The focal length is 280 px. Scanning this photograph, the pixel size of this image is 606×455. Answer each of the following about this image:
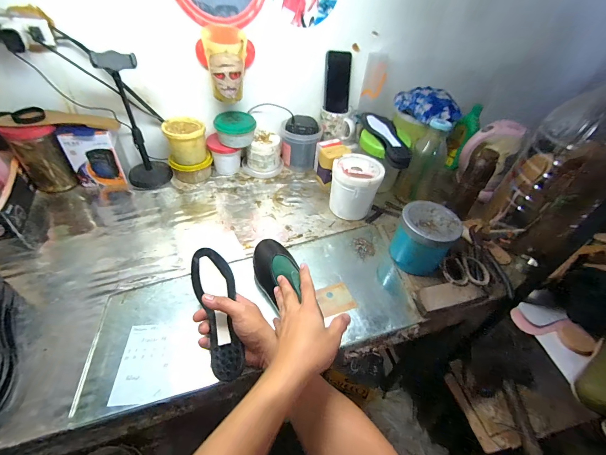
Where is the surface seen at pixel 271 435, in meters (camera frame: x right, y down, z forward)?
(-0.034, 0.223, 0.306)

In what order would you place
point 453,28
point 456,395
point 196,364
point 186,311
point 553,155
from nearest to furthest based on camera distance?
1. point 196,364
2. point 186,311
3. point 553,155
4. point 456,395
5. point 453,28

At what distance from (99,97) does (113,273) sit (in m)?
0.47

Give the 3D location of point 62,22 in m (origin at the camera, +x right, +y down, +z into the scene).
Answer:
(-0.666, -0.566, 0.789)

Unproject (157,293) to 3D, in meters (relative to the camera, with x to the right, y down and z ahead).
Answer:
(-0.286, 0.129, 0.559)

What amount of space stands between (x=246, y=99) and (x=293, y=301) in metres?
0.63

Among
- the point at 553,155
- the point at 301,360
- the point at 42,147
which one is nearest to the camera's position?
the point at 301,360

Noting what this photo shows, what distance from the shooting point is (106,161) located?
2.378 feet

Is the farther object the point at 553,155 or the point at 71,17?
the point at 71,17

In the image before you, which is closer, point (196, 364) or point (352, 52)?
point (196, 364)

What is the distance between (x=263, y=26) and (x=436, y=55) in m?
0.57

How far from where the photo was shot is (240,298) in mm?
504

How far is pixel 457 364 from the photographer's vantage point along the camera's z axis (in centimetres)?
80.4

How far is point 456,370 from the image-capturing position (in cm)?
80.1

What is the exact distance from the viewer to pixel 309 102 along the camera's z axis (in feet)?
2.86

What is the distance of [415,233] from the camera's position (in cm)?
58.5

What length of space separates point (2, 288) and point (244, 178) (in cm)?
55.8

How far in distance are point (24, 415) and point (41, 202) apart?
1.671ft

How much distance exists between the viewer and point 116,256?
2.025ft

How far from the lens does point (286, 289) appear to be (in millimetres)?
471

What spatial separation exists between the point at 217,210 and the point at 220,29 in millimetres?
428

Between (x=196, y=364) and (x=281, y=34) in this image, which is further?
(x=281, y=34)

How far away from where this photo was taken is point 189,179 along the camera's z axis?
2.636ft
